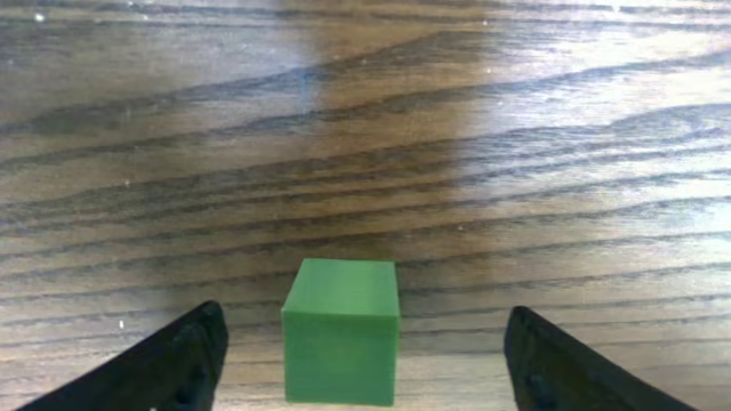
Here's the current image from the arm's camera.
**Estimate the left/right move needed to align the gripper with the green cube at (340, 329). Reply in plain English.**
It's 0.2 in left.

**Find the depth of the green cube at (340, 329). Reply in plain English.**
About 3.2 in from the camera.

